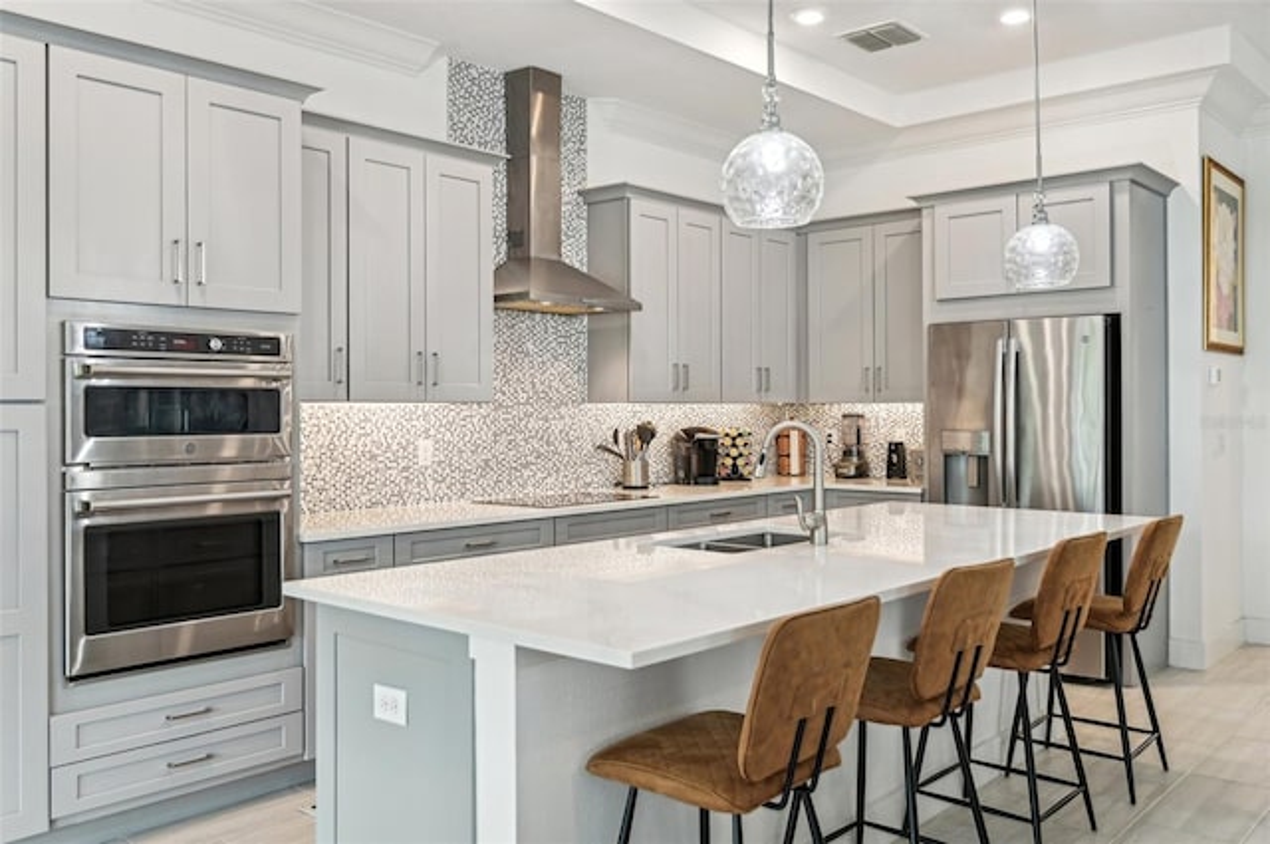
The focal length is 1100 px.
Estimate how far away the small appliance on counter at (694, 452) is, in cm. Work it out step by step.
Edge pixels: (694, 426), (694, 484)
Physical span ≈ 33.2 cm
Span in the image = 484 − 426 = 58 px
Distance from the camera = focal length × physical span ÷ span in the image = 1100 × 33.2 ÷ 58 = 629.7 cm
